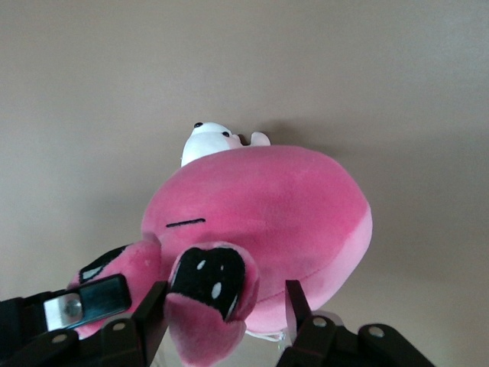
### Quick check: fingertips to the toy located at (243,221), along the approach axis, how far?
15 mm

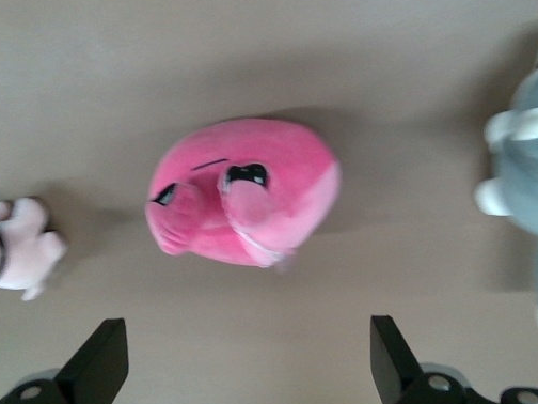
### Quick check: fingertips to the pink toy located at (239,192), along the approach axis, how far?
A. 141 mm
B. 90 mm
A. 141 mm

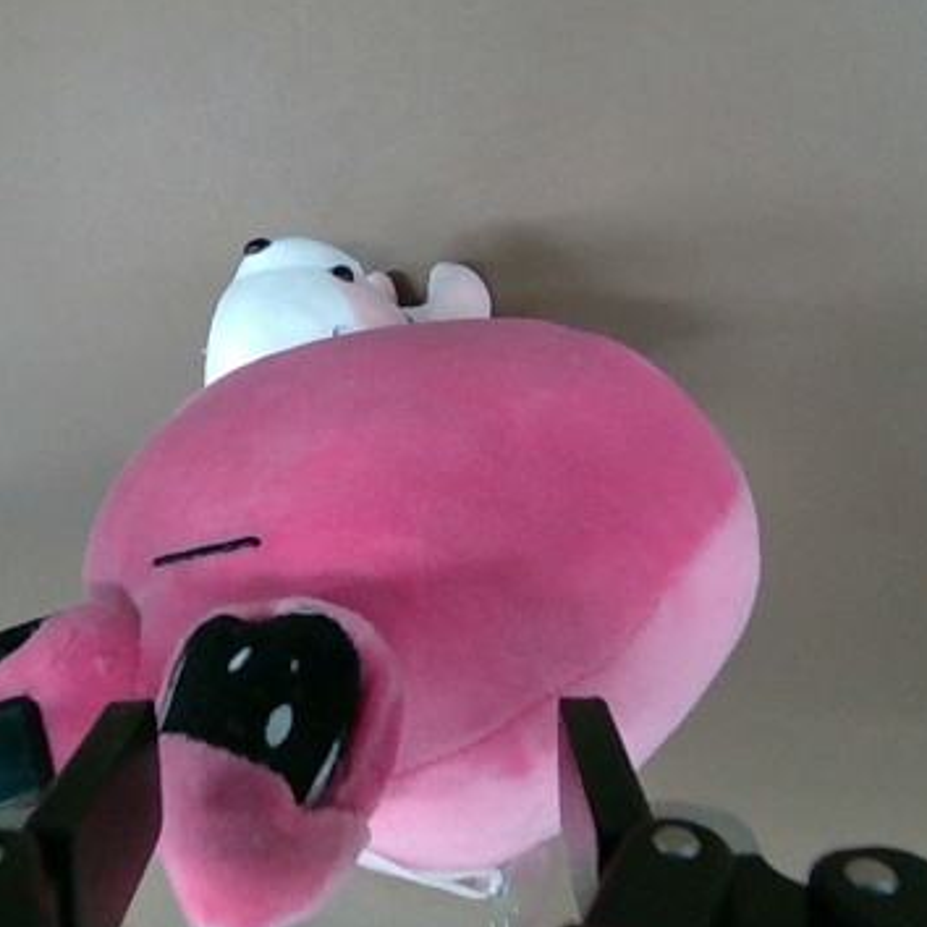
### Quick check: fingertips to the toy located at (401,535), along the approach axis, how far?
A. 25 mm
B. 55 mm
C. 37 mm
C. 37 mm

